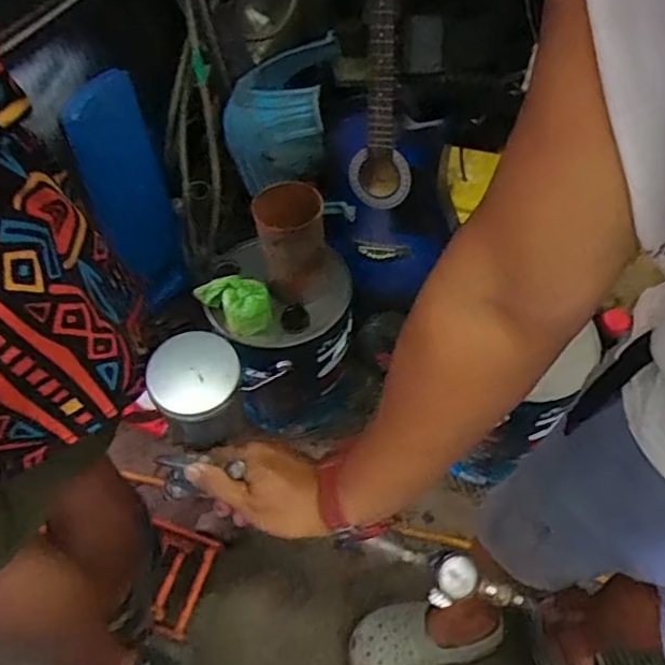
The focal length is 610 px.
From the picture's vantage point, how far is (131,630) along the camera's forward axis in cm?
109.9

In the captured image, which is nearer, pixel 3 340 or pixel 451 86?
pixel 3 340

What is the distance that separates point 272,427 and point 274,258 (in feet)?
1.502

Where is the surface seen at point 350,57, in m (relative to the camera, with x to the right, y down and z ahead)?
(0.039, -0.588, 1.262)

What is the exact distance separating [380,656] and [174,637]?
1.220 ft

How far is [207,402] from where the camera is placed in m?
0.519

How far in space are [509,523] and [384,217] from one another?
2.289 ft

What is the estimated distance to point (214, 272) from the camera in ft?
3.806

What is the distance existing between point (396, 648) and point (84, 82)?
121.9 centimetres

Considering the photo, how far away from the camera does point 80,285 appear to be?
1.530 ft

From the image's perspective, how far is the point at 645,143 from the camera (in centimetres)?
24.4

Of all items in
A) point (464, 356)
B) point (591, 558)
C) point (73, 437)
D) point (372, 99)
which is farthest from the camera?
point (372, 99)

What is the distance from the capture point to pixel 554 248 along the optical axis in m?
0.308

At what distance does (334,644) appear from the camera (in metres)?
1.208

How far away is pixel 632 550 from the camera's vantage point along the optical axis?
598mm

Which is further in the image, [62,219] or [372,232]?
[372,232]

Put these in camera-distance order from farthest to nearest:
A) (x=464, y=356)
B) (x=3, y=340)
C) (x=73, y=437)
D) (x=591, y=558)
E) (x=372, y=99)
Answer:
(x=372, y=99) → (x=591, y=558) → (x=73, y=437) → (x=3, y=340) → (x=464, y=356)

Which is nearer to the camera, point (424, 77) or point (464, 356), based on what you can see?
point (464, 356)

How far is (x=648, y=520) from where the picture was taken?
1.835ft

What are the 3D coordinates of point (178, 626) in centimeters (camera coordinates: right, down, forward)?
(-28.0, 53.4, 115.8)

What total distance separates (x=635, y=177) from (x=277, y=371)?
953 mm

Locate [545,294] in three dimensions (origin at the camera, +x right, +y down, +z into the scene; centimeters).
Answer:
(11.7, -2.1, 33.4)

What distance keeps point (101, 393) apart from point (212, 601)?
838 mm
